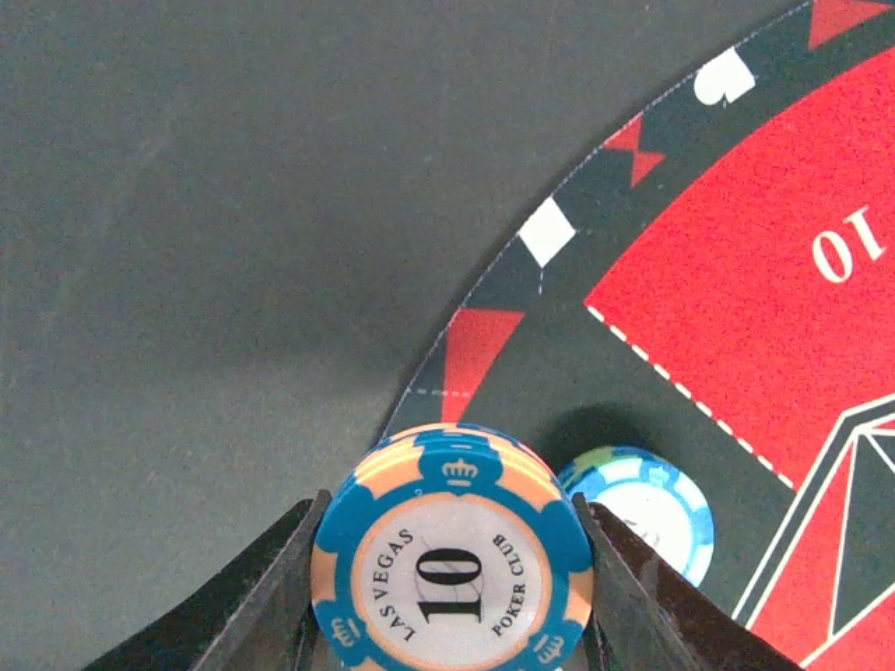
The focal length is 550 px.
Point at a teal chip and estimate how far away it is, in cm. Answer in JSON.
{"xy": [656, 508], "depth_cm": 12.6}
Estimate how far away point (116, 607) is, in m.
0.136
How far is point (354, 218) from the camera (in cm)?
13.1
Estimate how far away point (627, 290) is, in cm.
13.6
